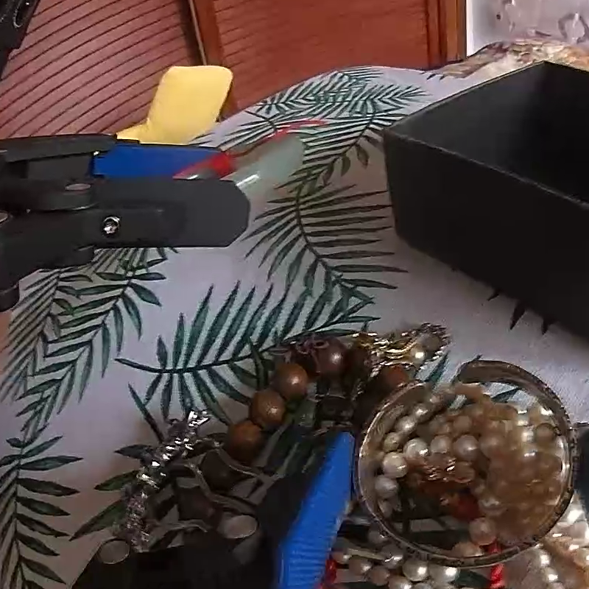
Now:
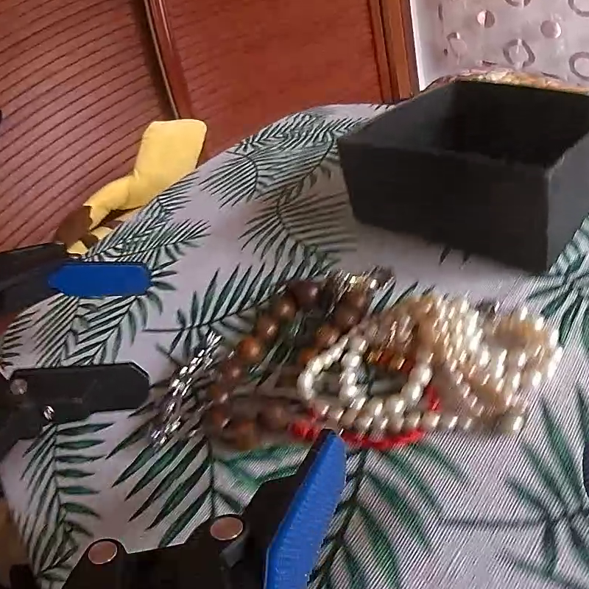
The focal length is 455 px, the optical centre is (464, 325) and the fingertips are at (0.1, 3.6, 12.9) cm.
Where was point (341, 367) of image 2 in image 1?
[372, 496]
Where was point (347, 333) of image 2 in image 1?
[382, 444]
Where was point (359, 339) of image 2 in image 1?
[399, 455]
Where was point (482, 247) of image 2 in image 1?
[572, 320]
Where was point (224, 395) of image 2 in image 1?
[210, 508]
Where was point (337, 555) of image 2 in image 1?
out of view
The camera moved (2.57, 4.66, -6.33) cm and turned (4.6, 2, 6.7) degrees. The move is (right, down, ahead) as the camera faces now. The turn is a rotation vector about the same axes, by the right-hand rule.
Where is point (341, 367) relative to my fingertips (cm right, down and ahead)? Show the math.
Same point in image 1: (372, 496)
Lens distortion: significant, but it mostly cancels in the depth
With the camera's turn undone = (372, 496) rotated by (-4.6, -2, -6.7) degrees = (376, 552)
Shift in y = 552 - 367 = 185 px
Pixels from centre = 552 - 325 = 227 px
Depth = (focal length · move down - pixels from centre · move ahead) / shift = (455 · 4.66 - 227 · (-6.33)) / 185 = (2120.3 - (-1436.91)) / 185 = 3557.21 / 185 = 19.2 cm
Right of the camera = (x - centre x) · depth / focal length = (341 - 464) · 19.2 / 455 = -5.2 cm
Down from the camera = (y - centre y) · depth / focal length = (367 - 325) · 19.2 / 455 = 1.8 cm
From the fingertips = (right, down, depth) - fingertips = (-5.2, 1.8, 19.2) - (0.1, 3.6, 12.9) = (-5.3, -1.8, 6.3) cm
Between the fingers? no
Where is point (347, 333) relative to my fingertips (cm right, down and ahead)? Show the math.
Same point in image 1: (382, 444)
Lens distortion: small
With the camera's turn undone = (382, 444) rotated by (-4.6, -2, -6.7) degrees = (380, 495)
Shift in y = 495 - 333 = 162 px
Pixels from centre = 495 - 325 = 170 px
Depth = (focal length · move down - pixels from centre · move ahead) / shift = (455 · 4.66 - 170 · (-6.33)) / 162 = (2120.3 - (-1076.1)) / 162 = 3196.4 / 162 = 19.7 cm
Right of the camera = (x - centre x) · depth / focal length = (347 - 464) · 19.7 / 455 = -5.1 cm
Down from the camera = (y - centre y) · depth / focal length = (333 - 325) · 19.7 / 455 = 0.3 cm
From the fingertips = (right, down, depth) - fingertips = (-5.1, 0.3, 19.7) - (0.1, 3.6, 12.9) = (-5.2, -3.3, 6.8) cm
Between the fingers? no
